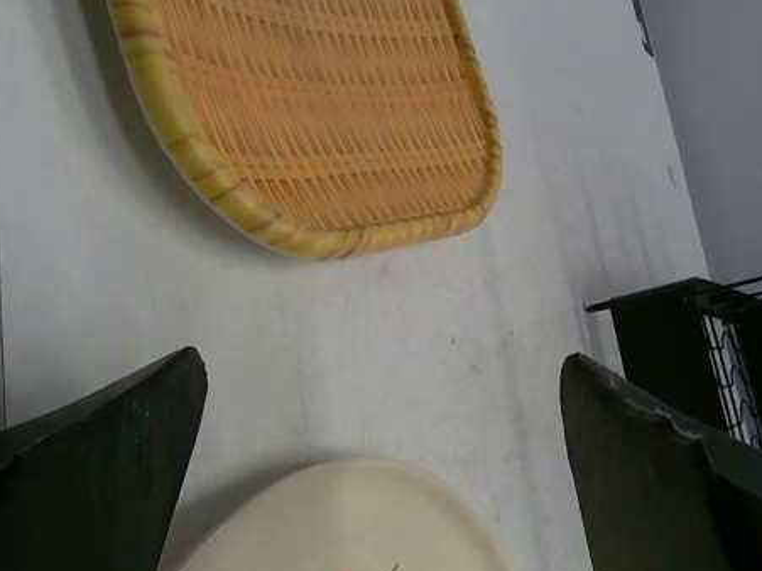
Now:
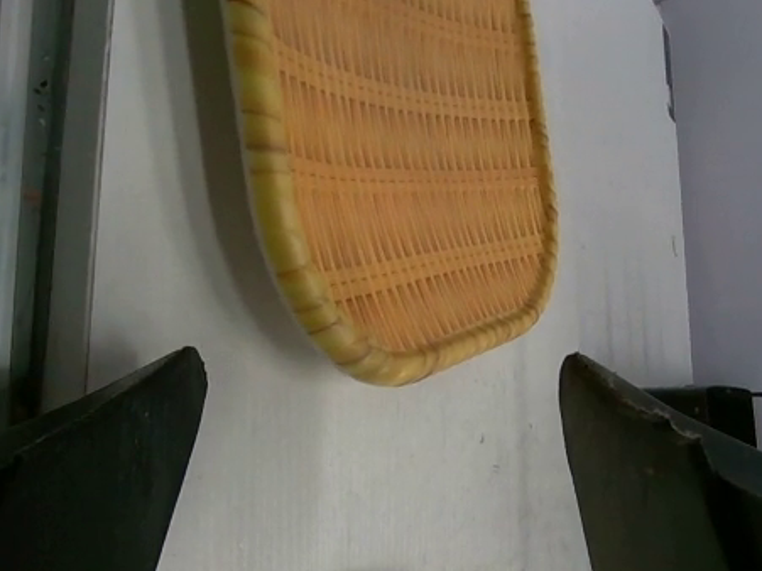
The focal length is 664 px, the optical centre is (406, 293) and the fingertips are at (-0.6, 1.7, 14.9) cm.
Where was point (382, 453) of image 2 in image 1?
[333, 340]
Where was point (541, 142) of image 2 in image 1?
[468, 54]
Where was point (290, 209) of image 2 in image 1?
[174, 88]
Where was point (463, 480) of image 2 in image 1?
[436, 376]
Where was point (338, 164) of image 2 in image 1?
[238, 70]
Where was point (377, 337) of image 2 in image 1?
[293, 214]
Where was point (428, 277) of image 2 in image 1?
[354, 173]
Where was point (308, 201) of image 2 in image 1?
[202, 94]
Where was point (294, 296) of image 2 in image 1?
[189, 166]
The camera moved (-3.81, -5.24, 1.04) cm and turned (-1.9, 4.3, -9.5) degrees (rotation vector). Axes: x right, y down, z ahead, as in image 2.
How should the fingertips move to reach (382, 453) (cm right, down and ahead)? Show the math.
In image 1: (333, 340)
Lens distortion: small
With the camera's turn undone = (333, 340) rotated by (1.9, -4.3, 9.5) degrees = (277, 301)
Shift in y = 301 - 453 = -152 px
Pixels from centre = 301 - 293 = 8 px
Depth = (focal length * move down - pixels from centre * move ahead) / shift = (664 * (-5.24) - 8 * 1.04) / (-152) = (-3479.36 - 8.32) / (-152) = -3487.68 / (-152) = 22.9 cm
Right of the camera = (x - centre x) * depth / focal length = (382 - 406) * 22.9 / 664 = -0.8 cm
Down from the camera = (y - centre y) * depth / focal length = (453 - 293) * 22.9 / 664 = 5.5 cm
From the fingertips = (right, down, depth) - fingertips = (-0.8, 5.5, 22.9) - (-0.6, 1.7, 14.9) = (-0.2, 3.8, 8.0) cm
Between the fingers? no
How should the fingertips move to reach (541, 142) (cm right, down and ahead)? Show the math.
In image 1: (468, 54)
Lens distortion: small
With the camera's turn undone = (468, 54) rotated by (1.9, -4.3, 9.5) degrees = (459, 40)
Shift in y = 40 - 142 = -102 px
Pixels from centre = 40 - 293 = -253 px
Depth = (focal length * move down - pixels from centre * move ahead) / shift = (664 * (-5.24) - (-253) * 1.04) / (-102) = (-3479.36 - (-263.12)) / (-102) = -3216.24 / (-102) = 31.5 cm
Right of the camera = (x - centre x) * depth / focal length = (541 - 406) * 31.5 / 664 = 6.4 cm
Down from the camera = (y - centre y) * depth / focal length = (142 - 293) * 31.5 / 664 = -7.2 cm
From the fingertips = (right, down, depth) - fingertips = (6.4, -7.2, 31.5) - (-0.6, 1.7, 14.9) = (7.0, -8.9, 16.6) cm
Between the fingers? no
